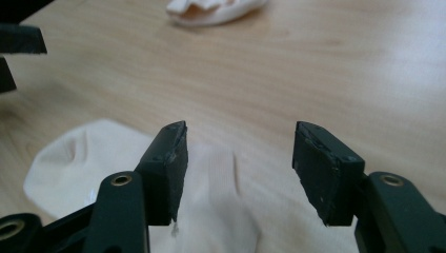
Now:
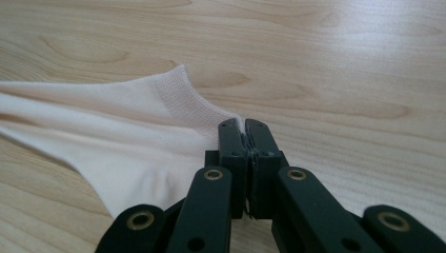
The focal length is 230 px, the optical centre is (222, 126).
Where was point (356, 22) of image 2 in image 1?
[427, 13]
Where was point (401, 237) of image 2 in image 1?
on the gripper
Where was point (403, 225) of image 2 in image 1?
on the gripper
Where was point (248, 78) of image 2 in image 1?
[344, 41]
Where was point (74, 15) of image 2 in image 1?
out of view
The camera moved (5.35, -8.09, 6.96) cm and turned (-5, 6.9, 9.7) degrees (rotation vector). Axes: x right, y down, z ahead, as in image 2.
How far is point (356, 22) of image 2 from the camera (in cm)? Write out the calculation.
Same point in image 1: (427, 13)
Lens distortion: small
Without the rotation = (427, 13) rotated by (5, -6.9, -9.7) degrees = (369, -31)
Shift in y = -31 - 22 = -53 px
Pixels from centre = -31 - 126 = -157 px
Depth = (focal length * move down - pixels from centre * move ahead) / shift = (230 * (-8.09) - (-157) * 6.96) / (-53) = (-1860.7 - (-1092.72)) / (-53) = -767.98 / (-53) = 14.5 cm
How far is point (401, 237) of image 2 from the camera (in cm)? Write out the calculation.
Same point in image 1: it moves with the camera, so can't triangulate
Estimated depth ≈ 5.0 cm
